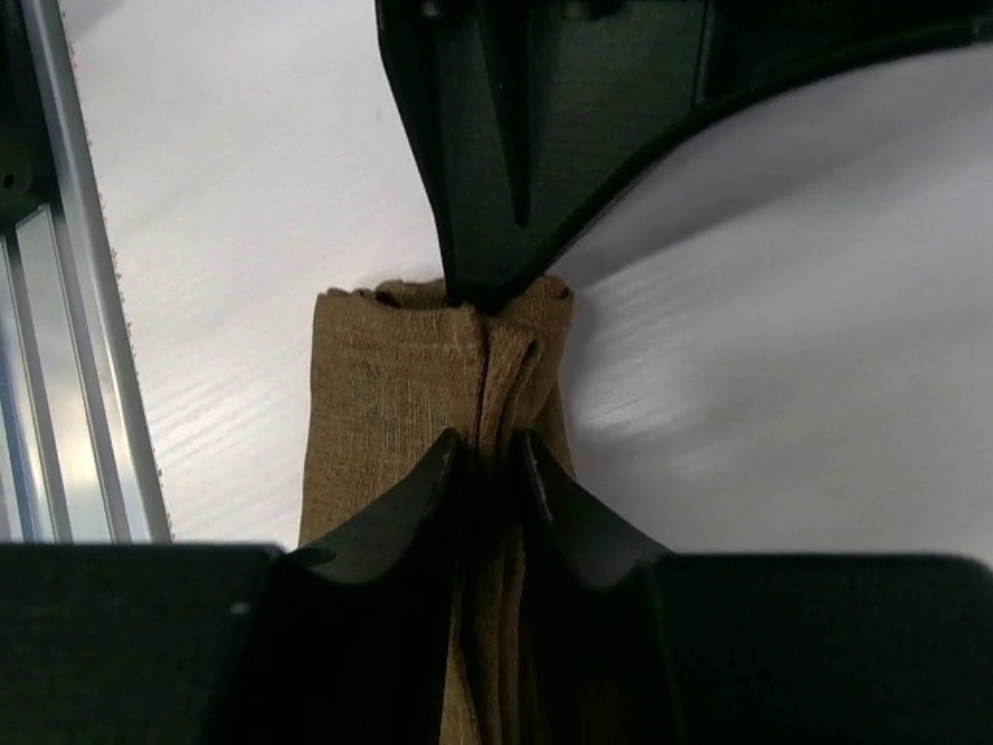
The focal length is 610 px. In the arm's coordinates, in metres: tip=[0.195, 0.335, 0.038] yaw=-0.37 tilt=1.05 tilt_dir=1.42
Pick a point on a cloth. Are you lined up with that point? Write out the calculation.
Cloth: at (408, 365)
Going straight down, the gripper lands at: (487, 445)
Error right in the image ≈ -0.023 m
Error up in the image ≈ 0.021 m
Image right, in the arm's axes = (cos(yaw), sin(yaw)) = (cos(-0.37), sin(-0.37)) = (0.932, -0.362)
Image up, in the arm's axes = (-sin(yaw), cos(yaw)) = (0.362, 0.932)
Move = error right × image right + error up × image up = -0.023 × (0.932, -0.362) + 0.021 × (0.362, 0.932) = (-0.014, 0.028) m
Target = tip + move = (0.195, 0.335) + (-0.014, 0.028) = (0.181, 0.363) m
Distance to move = √((-0.014)² + 0.028²) = 0.031 m
Lined up (within 0.02 m)? 0.031 ≥ 0.02, so no
